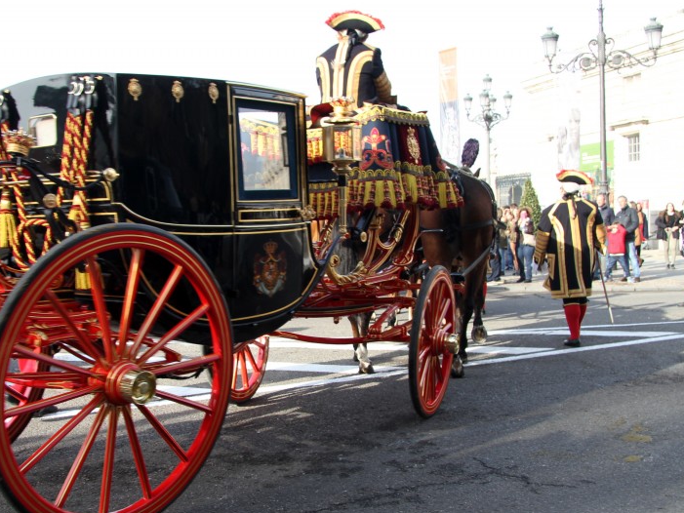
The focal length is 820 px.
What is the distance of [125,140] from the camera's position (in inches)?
148

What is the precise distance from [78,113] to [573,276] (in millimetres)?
6466

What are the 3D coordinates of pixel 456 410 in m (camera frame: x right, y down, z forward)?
(0.83, 1.13, 6.04)

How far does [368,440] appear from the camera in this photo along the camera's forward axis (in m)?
5.21

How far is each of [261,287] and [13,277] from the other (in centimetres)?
128

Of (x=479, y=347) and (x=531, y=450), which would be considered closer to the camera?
(x=531, y=450)

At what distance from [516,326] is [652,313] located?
2310 mm

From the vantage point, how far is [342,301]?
5.88m

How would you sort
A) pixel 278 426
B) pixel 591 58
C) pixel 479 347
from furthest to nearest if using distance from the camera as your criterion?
pixel 591 58 > pixel 479 347 > pixel 278 426

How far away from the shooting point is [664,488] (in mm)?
4347

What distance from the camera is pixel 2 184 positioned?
12.9 feet

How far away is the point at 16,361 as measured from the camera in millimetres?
7056

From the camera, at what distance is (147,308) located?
3.90 metres

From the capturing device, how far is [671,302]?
13.5m

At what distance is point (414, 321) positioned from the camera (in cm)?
546

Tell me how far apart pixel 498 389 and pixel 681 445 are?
183 centimetres

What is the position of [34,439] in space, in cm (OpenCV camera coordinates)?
(-202, 120, 528)

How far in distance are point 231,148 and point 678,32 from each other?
123ft

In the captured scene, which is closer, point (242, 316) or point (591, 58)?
point (242, 316)

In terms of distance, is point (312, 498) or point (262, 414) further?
point (262, 414)

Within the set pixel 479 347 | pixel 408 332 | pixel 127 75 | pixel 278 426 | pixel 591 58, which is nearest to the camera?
pixel 127 75

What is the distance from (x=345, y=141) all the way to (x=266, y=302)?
1.85 metres

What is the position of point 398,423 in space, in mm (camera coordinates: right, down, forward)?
(386, 1146, 5620)
